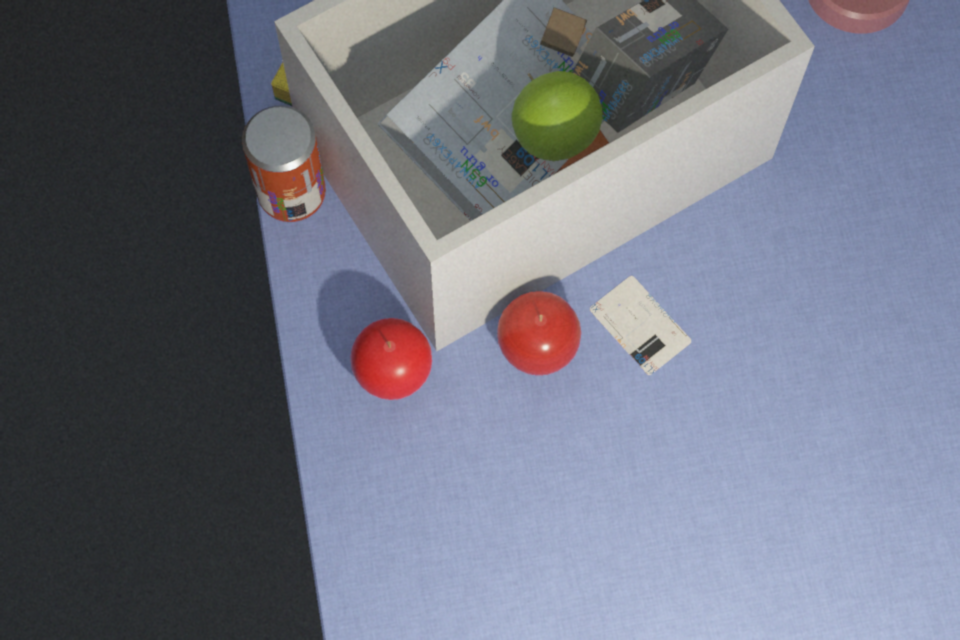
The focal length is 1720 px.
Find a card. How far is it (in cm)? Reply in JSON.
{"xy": [640, 325], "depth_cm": 160.6}
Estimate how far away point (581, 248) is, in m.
1.58
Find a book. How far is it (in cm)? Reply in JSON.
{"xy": [479, 108], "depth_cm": 151.4}
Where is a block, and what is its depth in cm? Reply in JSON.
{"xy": [563, 32], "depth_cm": 151.5}
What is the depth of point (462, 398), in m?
1.58
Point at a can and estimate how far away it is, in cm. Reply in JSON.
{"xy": [284, 163], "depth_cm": 152.9}
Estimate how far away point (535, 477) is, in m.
1.56
